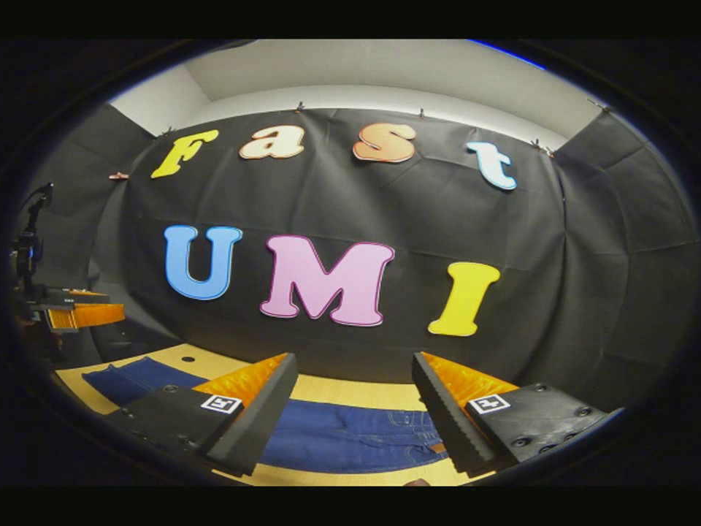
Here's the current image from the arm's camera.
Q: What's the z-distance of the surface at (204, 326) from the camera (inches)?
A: ~26.4 inches
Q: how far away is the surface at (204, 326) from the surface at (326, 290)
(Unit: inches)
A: ~18.2 inches
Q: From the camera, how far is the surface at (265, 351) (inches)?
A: ~29.7 inches
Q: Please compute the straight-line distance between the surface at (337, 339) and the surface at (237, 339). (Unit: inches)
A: ~14.4 inches
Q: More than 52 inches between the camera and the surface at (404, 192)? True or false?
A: false
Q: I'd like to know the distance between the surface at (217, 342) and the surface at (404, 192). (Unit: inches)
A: ~34.0 inches
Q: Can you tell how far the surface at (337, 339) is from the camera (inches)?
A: ~28.9 inches
